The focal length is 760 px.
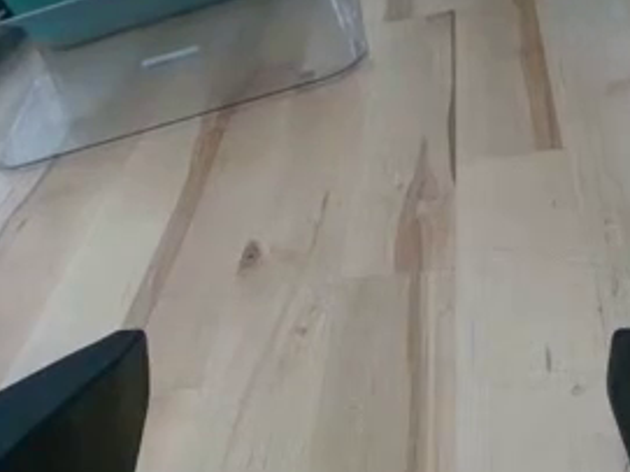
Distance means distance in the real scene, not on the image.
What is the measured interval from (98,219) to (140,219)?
2.6cm

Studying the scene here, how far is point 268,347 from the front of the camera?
0.268m

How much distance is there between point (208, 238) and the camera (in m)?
0.329

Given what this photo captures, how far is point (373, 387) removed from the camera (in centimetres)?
24.0

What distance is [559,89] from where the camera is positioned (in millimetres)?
342

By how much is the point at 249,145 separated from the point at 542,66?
0.486 ft

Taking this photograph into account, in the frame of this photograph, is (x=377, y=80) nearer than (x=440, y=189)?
No

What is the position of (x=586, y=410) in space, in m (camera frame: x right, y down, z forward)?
(0.077, 0.049, 0.213)

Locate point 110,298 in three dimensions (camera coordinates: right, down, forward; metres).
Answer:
(-0.086, 0.026, 0.316)

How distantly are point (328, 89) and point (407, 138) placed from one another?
76 mm

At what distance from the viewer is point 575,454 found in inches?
8.02

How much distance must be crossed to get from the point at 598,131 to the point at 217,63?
0.206 m

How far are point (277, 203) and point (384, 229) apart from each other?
58 mm

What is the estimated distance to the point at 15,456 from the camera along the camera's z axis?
0.227ft

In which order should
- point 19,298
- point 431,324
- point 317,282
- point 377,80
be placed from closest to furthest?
point 431,324, point 317,282, point 19,298, point 377,80

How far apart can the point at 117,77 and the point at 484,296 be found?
0.251 metres

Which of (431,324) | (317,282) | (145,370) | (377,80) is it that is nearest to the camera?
(145,370)

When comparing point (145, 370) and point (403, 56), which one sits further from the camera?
point (403, 56)

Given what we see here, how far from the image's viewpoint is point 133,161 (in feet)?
1.318

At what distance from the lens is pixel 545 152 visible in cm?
30.9

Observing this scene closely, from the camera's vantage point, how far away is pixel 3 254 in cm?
36.7

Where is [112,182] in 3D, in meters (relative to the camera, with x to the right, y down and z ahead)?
(-0.105, -0.028, 0.390)

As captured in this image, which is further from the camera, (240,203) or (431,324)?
(240,203)
